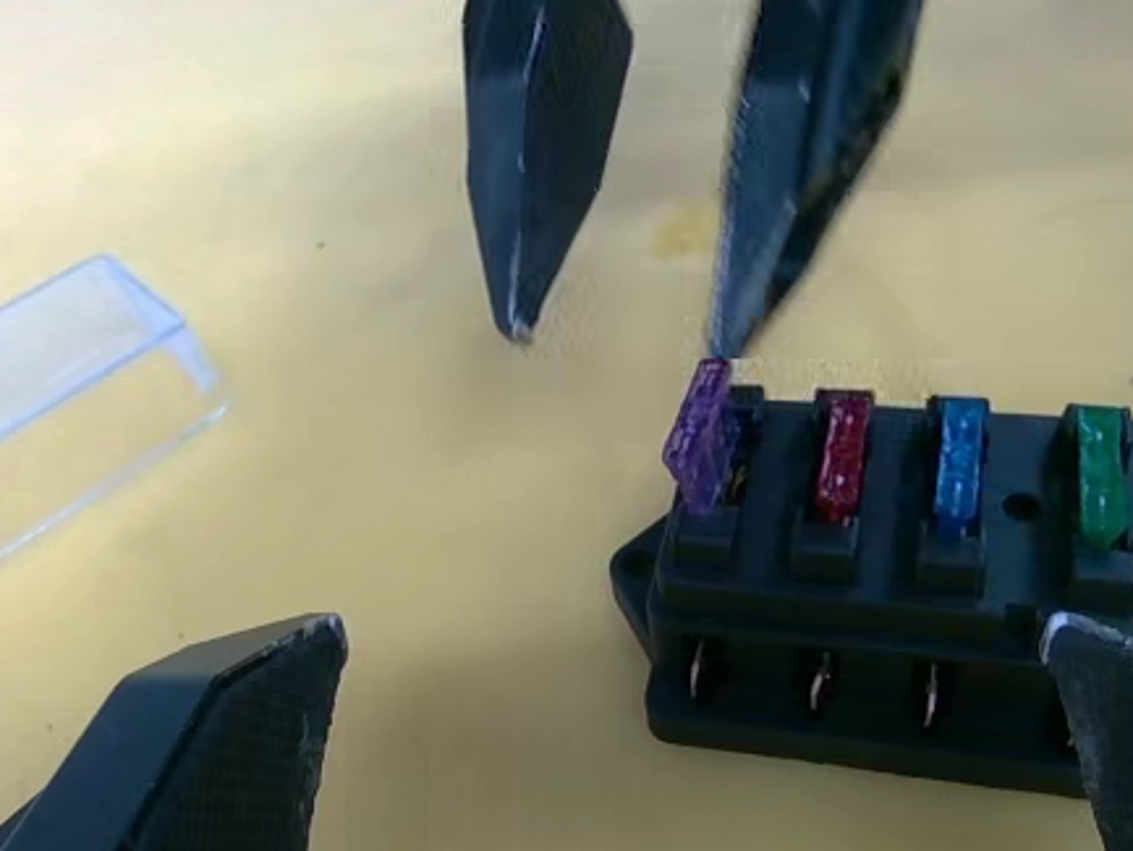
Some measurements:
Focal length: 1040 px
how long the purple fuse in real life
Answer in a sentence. Measured end to end, the purple fuse is approximately 2 centimeters.
